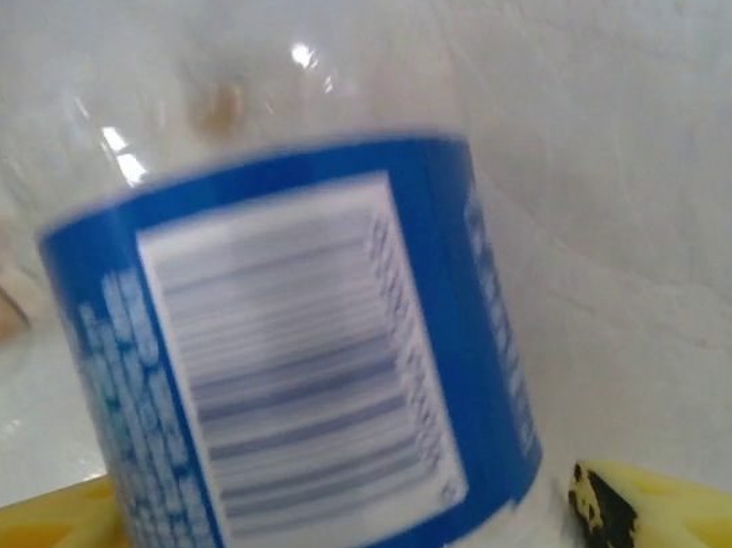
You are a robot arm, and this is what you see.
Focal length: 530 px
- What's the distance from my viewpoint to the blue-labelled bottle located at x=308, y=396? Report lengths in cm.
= 4.9
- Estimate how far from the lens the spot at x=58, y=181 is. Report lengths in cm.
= 11.0
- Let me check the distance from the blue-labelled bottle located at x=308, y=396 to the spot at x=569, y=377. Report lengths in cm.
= 7.0
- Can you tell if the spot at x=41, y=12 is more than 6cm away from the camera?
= yes
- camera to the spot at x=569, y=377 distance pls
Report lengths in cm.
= 10.3
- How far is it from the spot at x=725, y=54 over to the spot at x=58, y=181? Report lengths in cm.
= 13.1
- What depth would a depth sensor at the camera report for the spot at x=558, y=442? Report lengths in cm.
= 10.4
